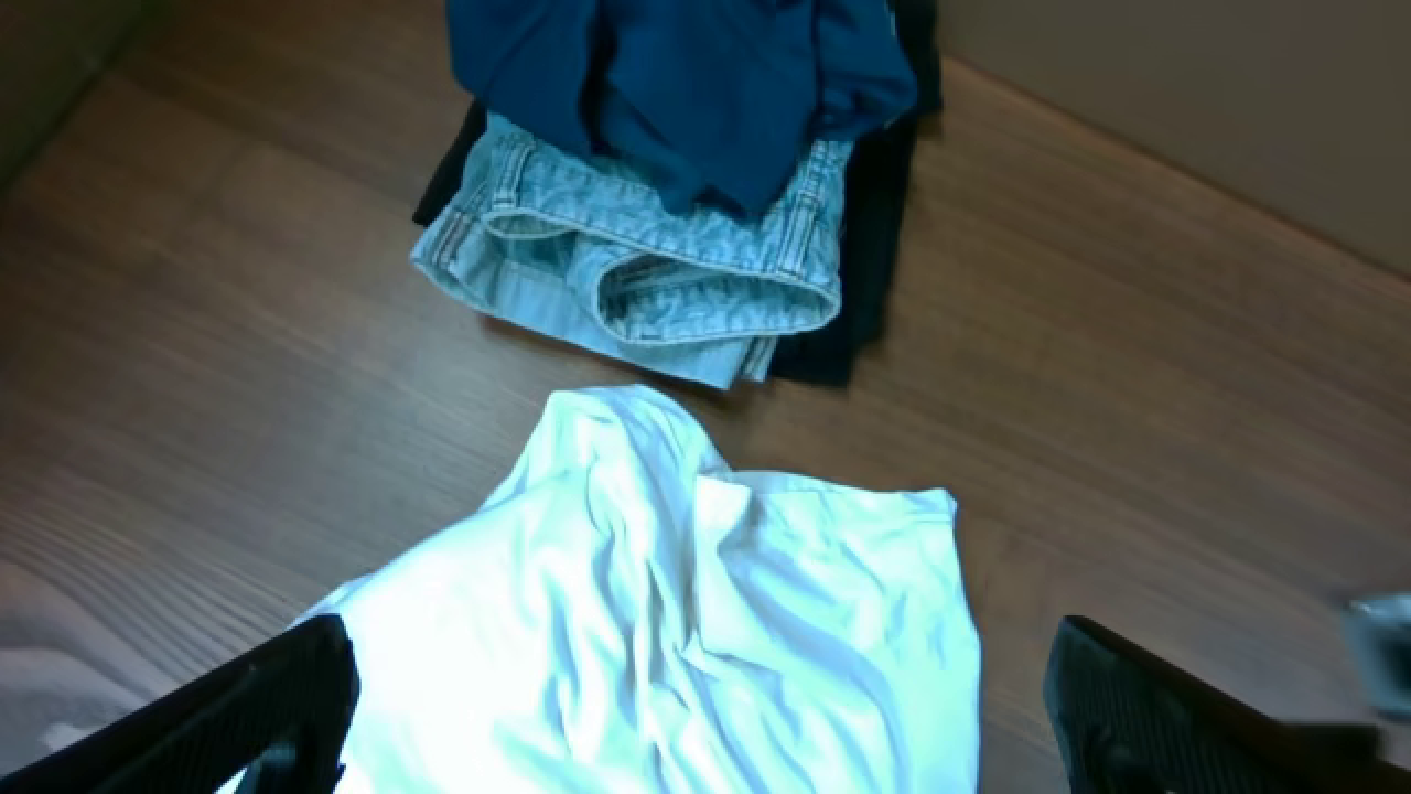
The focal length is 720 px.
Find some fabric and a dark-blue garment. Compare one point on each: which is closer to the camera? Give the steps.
Fabric: at (673, 290), depth: about 39.7 cm
Dark-blue garment: at (693, 87), depth: about 35.1 cm
Depths: 35.1 < 39.7
Closer to the camera: dark-blue garment
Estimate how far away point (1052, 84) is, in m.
0.474
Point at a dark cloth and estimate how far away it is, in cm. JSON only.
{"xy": [816, 353], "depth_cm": 42.4}
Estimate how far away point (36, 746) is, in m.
0.369
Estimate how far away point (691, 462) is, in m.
0.386
